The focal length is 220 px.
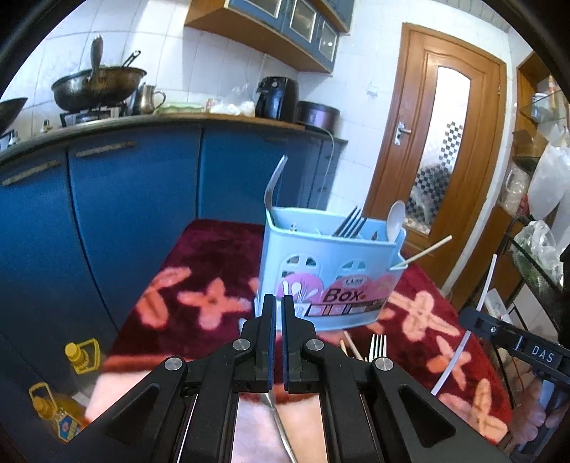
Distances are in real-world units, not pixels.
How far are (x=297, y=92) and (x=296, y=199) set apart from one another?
642 mm

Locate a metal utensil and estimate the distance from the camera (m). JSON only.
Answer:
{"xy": [281, 424], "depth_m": 0.155}

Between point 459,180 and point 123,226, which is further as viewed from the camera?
point 459,180

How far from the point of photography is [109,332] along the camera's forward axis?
496 mm

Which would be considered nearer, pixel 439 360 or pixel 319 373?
pixel 319 373

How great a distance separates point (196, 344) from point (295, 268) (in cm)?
14.2

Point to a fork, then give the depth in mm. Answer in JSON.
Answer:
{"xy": [378, 347], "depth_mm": 237}

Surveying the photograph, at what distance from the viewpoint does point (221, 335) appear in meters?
0.24

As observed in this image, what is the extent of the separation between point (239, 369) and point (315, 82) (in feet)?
6.23

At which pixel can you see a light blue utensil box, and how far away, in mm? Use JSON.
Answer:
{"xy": [330, 271], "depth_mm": 230}

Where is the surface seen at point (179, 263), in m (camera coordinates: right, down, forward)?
(-0.172, 0.033, 0.347)

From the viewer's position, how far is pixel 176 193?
1.860 feet

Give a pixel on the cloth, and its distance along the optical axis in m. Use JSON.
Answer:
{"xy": [213, 263], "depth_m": 0.364}

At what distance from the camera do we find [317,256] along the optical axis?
22.0 centimetres

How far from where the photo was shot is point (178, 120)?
44.4cm

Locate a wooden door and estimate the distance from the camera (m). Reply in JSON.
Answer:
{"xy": [442, 149], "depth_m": 1.101}

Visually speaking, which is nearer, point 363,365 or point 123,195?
point 363,365

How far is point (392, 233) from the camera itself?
280 mm

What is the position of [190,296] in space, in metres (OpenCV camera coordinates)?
(-0.128, 0.075, 0.289)

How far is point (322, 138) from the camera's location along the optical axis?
1.17m

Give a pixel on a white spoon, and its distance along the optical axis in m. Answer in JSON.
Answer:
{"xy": [396, 219], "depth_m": 0.276}

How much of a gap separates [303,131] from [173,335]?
992 mm

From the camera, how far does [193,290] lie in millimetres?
300
